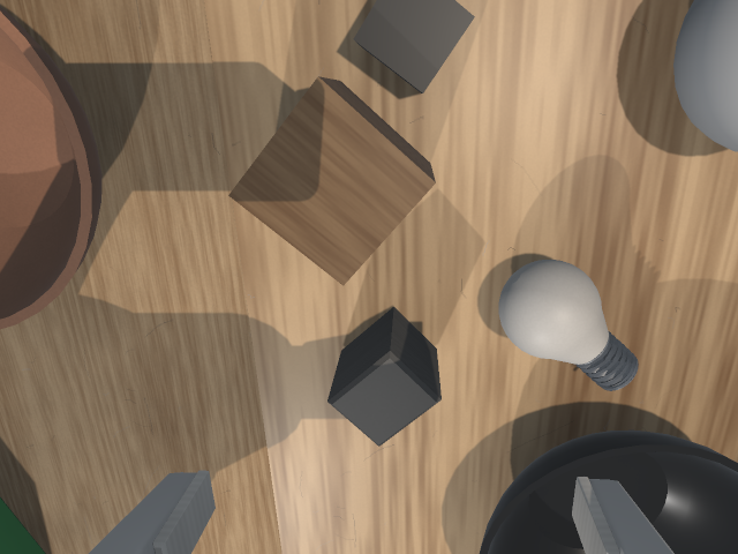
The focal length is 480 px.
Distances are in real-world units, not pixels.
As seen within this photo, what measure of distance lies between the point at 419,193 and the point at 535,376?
102 millimetres

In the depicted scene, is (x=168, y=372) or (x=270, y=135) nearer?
(x=270, y=135)

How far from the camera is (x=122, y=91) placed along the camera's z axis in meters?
0.165

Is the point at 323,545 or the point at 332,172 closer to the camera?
the point at 332,172

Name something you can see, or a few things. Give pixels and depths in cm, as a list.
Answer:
- cube [413,36]: 12.7 cm
- bulb [564,322]: 14.1 cm
- block [334,179]: 12.7 cm
- bowl [657,484]: 19.6 cm

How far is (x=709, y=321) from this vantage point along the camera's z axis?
0.172m

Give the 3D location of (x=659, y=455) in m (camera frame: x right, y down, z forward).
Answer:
(0.120, 0.074, 0.187)

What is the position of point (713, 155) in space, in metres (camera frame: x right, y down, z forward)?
(0.116, -0.041, 0.151)

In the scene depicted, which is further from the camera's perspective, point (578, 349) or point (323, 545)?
point (323, 545)

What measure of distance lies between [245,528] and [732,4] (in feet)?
0.862

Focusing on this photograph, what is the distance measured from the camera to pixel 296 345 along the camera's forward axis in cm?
19.0

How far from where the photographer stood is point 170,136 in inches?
6.64

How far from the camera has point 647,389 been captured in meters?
0.184

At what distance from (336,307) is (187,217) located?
62 millimetres

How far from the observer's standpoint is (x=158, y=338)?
0.648 feet

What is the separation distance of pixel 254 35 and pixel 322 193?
2.45 inches

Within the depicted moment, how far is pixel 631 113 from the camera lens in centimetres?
14.9

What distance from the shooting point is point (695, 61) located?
114 millimetres
